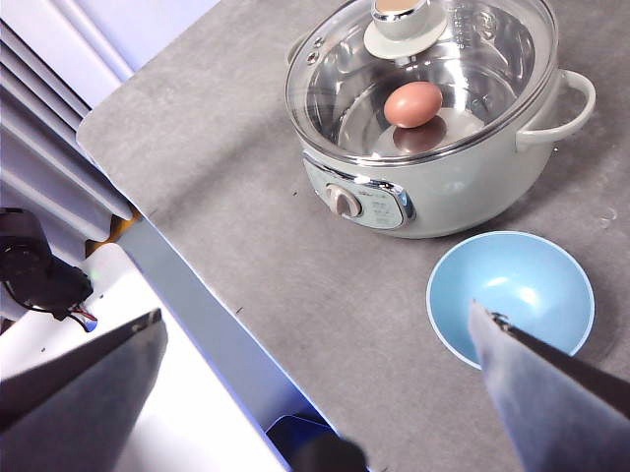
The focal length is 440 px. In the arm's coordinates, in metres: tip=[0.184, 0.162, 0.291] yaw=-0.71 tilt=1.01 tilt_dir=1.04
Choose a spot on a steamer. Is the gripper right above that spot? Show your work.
Steamer: at (433, 197)
Spot straight below the gripper: (417, 462)
Offset right in the image ≈ 0.046 m
Offset up in the image ≈ 0.180 m
Image right, in the arm's axes = (cos(yaw), sin(yaw)) = (cos(-0.71), sin(-0.71)) = (0.758, -0.652)
Image up, in the arm's axes = (-sin(yaw), cos(yaw)) = (0.652, 0.758)
Move = offset right × image right + offset up × image up = 0.046 × (0.758, -0.652) + 0.180 × (0.652, 0.758) = (0.152, 0.106) m
New position = tip + move = (0.184, 0.162) + (0.152, 0.106) = (0.336, 0.268) m
Length of the move = √(0.152² + 0.106²) = 0.185 m
Lined up (within 0.02 m)? 0.185 ≥ 0.02, so no
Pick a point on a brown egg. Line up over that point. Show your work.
Brown egg: at (412, 103)
Spot straight below the gripper: (417, 462)
Offset right in the image ≈ 0.041 m
Offset up in the image ≈ 0.291 m
Image right, in the arm's axes = (cos(yaw), sin(yaw)) = (cos(-0.71), sin(-0.71)) = (0.758, -0.652)
Image up, in the arm's axes = (-sin(yaw), cos(yaw)) = (0.652, 0.758)
Move = offset right × image right + offset up × image up = 0.041 × (0.758, -0.652) + 0.291 × (0.652, 0.758) = (0.221, 0.194) m
New position = tip + move = (0.184, 0.162) + (0.221, 0.194) = (0.405, 0.356) m
Length of the move = √(0.221² + 0.194²) = 0.294 m
Lined up before the move (within 0.02 m)? 0.294 ≥ 0.02, so no
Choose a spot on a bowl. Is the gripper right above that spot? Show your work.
Bowl: at (511, 296)
Spot straight below the gripper: (417, 462)
Offset right in the image ≈ 0.097 m
Offset up in the image ≈ 0.122 m
Image right, in the arm's axes = (cos(yaw), sin(yaw)) = (cos(-0.71), sin(-0.71)) = (0.758, -0.652)
Image up, in the arm's axes = (-sin(yaw), cos(yaw)) = (0.652, 0.758)
Move = offset right × image right + offset up × image up = 0.097 × (0.758, -0.652) + 0.122 × (0.652, 0.758) = (0.153, 0.029) m
New position = tip + move = (0.184, 0.162) + (0.153, 0.029) = (0.337, 0.191) m
Length of the move = √(0.153² + 0.029²) = 0.156 m
Lined up (within 0.02 m)? 0.156 ≥ 0.02, so no
